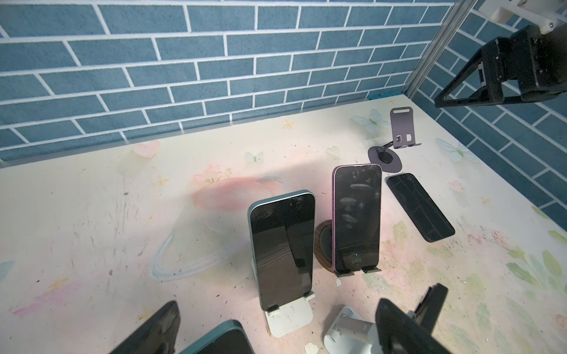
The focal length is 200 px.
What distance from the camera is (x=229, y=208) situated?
366mm

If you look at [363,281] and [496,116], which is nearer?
[363,281]

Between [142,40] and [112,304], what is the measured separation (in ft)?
1.27

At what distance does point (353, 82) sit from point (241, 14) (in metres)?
0.36

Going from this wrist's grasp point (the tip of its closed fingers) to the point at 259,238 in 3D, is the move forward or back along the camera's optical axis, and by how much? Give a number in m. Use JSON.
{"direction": "forward", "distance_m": 0.099}

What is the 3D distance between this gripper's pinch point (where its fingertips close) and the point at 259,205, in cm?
9.4

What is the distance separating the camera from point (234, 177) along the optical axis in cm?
40.5

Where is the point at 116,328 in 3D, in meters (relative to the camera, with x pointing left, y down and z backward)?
(0.209, 0.169, -0.257)

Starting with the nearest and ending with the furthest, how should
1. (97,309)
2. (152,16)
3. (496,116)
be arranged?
(97,309), (152,16), (496,116)

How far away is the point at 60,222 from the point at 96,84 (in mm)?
230

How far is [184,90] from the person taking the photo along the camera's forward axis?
0.42 metres

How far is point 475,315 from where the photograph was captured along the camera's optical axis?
1.044 feet

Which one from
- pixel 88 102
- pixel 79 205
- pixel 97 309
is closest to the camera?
pixel 97 309

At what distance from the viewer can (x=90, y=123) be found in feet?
1.31

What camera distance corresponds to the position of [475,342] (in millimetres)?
298

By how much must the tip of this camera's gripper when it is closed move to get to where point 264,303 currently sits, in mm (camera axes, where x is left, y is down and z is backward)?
(15, 75, -140)

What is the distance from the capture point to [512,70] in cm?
21.7

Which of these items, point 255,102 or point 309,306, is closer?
point 309,306

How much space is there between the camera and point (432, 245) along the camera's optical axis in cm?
37.6

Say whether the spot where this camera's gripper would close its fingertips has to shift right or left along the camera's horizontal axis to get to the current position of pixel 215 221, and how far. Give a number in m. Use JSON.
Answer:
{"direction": "left", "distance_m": 0.109}

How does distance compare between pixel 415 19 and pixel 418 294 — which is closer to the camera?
pixel 418 294

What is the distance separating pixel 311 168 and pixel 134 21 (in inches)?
15.22

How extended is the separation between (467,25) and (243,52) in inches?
23.92

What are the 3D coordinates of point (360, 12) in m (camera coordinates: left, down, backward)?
(-0.181, -0.360, -0.431)

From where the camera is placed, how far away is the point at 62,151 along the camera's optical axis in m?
0.42

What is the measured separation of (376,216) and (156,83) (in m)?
0.46

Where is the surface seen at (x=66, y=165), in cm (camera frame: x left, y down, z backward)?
(40.2, -4.4, -37.8)
